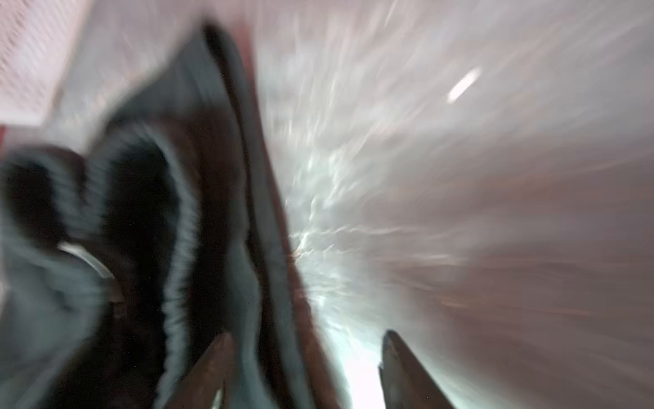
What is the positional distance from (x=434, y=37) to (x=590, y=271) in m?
0.114

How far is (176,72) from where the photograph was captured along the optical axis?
192 mm

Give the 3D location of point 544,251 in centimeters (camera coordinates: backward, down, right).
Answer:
(-11.8, 1.7, 8.3)

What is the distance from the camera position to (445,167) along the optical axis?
13.6 centimetres

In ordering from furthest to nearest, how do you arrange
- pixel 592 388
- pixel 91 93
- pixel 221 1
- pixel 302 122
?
pixel 91 93 → pixel 221 1 → pixel 302 122 → pixel 592 388

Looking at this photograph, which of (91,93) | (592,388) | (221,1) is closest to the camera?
(592,388)

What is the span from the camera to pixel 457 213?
0.432 ft

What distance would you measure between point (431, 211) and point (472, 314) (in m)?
0.043

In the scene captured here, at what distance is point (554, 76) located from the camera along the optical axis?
123 mm

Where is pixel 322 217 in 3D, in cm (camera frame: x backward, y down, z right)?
(-15.8, 0.7, -0.3)

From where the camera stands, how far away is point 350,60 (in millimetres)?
163

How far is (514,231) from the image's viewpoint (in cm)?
12.2

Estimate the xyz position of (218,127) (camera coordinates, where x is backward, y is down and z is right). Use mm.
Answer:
(-172, -46, -69)

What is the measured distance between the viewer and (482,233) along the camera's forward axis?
0.416ft

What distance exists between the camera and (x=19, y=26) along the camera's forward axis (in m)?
0.263

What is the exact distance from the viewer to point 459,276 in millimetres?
128

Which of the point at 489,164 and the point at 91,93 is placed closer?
the point at 489,164

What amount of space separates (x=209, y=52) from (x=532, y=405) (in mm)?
236

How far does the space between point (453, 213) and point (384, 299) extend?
0.049m

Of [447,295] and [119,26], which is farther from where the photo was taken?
[119,26]

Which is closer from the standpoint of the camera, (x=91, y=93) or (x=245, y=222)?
(x=245, y=222)

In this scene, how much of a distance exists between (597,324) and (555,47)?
10.1 cm
